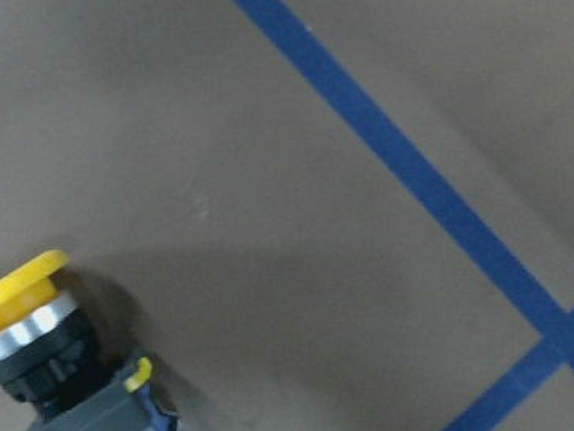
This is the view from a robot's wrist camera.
Can you see the table?
yes
How far does the camera sit from pixel 566,272?
22.5 cm
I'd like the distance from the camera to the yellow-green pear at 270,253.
No yellow-green pear in view, so I can't say.
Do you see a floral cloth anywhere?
no
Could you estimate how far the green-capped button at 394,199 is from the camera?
I can't spot any green-capped button.
Find a yellow button and give the pixel.
64,403
